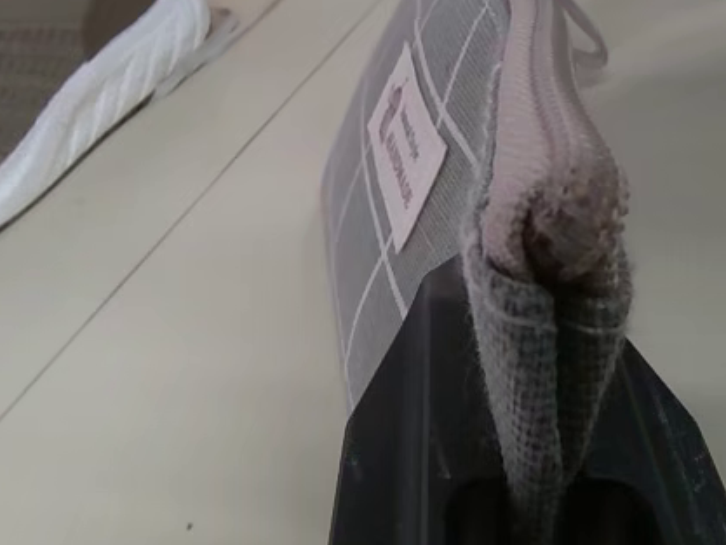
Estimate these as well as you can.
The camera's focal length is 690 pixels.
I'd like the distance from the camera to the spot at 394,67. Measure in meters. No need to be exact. 0.16 meters
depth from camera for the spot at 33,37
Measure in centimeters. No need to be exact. 39 centimeters
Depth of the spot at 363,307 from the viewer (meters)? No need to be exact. 0.16 meters
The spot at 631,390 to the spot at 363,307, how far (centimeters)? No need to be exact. 9 centimeters
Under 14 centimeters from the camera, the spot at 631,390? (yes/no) yes
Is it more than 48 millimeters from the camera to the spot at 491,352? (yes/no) yes
